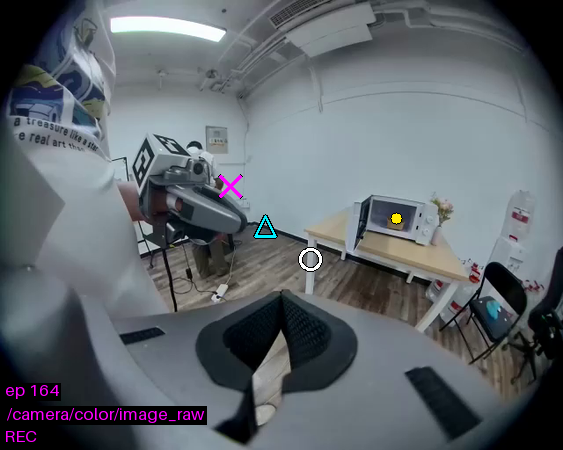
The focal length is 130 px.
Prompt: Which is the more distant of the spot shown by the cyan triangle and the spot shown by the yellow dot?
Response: Out of the spot shown by the cyan triangle and the spot shown by the yellow dot, the one further from the camera is the spot shown by the cyan triangle.

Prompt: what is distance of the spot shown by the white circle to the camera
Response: The depth of the spot shown by the white circle is 3.2 ft.

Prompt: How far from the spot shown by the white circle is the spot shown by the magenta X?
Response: Going straight from the spot shown by the magenta X to the spot shown by the white circle covers 7.9 ft.

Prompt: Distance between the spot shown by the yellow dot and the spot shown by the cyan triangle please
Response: Straight-line distance, the spot shown by the yellow dot to the spot shown by the cyan triangle: 7.9 ft.

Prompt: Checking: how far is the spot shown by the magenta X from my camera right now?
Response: Seen from the camera, the spot shown by the magenta X lies at a depth of 8.8 ft.

